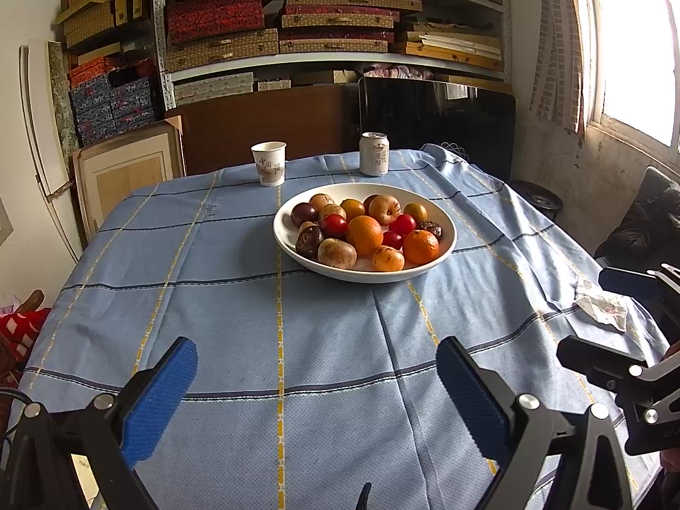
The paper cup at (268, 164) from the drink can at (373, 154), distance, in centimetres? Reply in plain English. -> The segment joining the paper cup at (268, 164) and the drink can at (373, 154) has a length of 22.4 centimetres.
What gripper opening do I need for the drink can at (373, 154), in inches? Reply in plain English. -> The width across the drink can at (373, 154) works out to 2.6 inches.
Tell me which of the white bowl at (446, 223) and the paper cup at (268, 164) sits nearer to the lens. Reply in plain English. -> Of the paper cup at (268, 164) and the white bowl at (446, 223), the one nearer the lens is the white bowl.
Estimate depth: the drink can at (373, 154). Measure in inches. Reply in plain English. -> From the lens, the drink can at (373, 154) is about 23.5 inches away.
